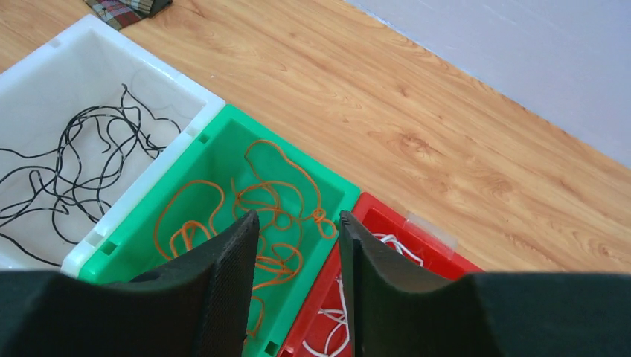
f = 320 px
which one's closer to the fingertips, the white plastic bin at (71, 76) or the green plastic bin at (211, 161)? The green plastic bin
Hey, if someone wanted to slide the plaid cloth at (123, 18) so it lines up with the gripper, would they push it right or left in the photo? Right
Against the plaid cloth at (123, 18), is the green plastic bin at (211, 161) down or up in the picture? Down
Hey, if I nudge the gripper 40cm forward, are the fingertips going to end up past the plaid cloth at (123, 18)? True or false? True
